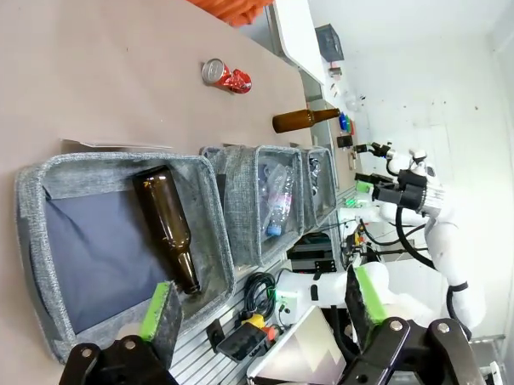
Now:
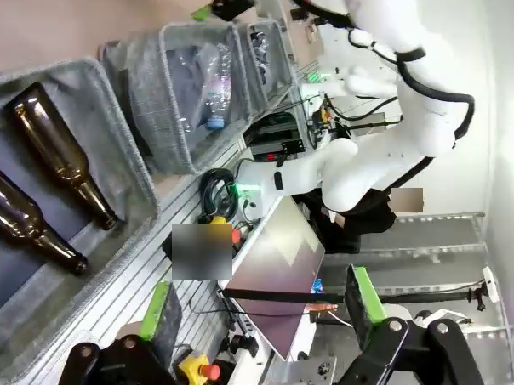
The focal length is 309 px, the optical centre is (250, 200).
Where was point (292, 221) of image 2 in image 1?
[319, 331]
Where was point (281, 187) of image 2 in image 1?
[316, 298]
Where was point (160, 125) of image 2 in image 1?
[242, 223]
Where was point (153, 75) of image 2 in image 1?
[245, 183]
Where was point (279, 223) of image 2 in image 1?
[308, 331]
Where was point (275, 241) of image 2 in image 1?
[302, 347]
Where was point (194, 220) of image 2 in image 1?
[235, 314]
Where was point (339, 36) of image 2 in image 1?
[377, 164]
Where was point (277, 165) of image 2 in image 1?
[314, 278]
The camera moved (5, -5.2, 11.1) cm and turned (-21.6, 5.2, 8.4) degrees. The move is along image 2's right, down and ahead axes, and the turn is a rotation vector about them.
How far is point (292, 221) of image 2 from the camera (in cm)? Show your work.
Same point in image 1: (319, 331)
Lens distortion: too large to triangulate
Estimated depth ≈ 126.6 cm
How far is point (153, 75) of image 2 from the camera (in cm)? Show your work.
Same point in image 1: (245, 183)
Lens distortion: too large to triangulate
Estimated depth ≈ 35.1 cm
